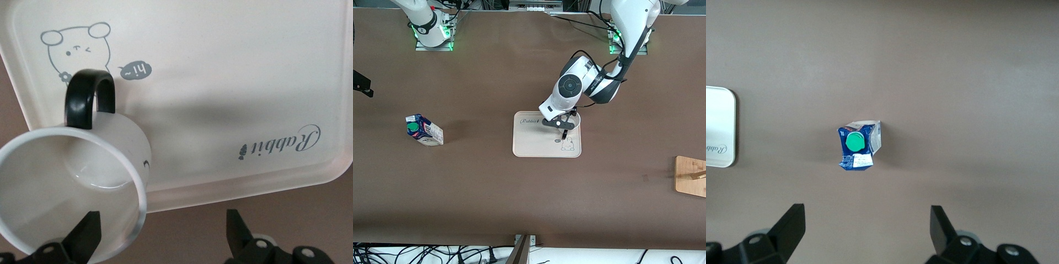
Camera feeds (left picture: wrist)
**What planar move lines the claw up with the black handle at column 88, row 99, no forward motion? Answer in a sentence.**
Aiming the tool tip at the black handle at column 88, row 99 without moving forward requires 4.3 cm left and 8.6 cm up.

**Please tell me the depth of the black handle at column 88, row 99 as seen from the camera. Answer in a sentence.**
From the viewpoint of this photo, the black handle at column 88, row 99 is 12.7 cm away.

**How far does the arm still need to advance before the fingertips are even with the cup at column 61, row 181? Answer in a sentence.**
In the gripper's forward direction, the gap from the tips to the cup at column 61, row 181 measures 1.8 cm.

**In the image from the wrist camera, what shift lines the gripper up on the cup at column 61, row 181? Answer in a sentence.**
Aiming the tool tip at the cup at column 61, row 181 without moving forward requires 9.0 cm left and 2.0 cm up.

